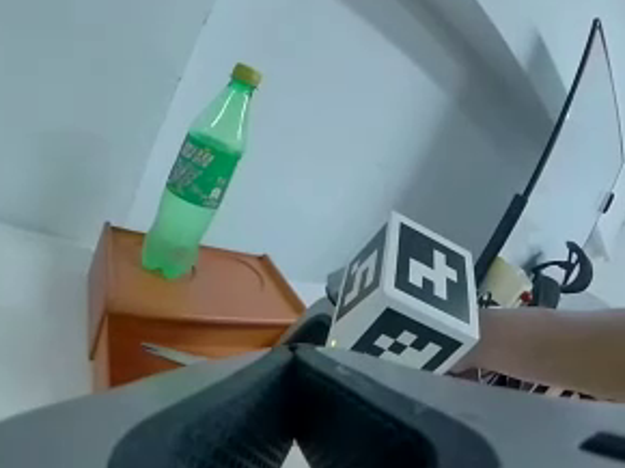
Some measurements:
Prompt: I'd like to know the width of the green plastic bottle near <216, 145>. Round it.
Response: Maybe 6 cm.

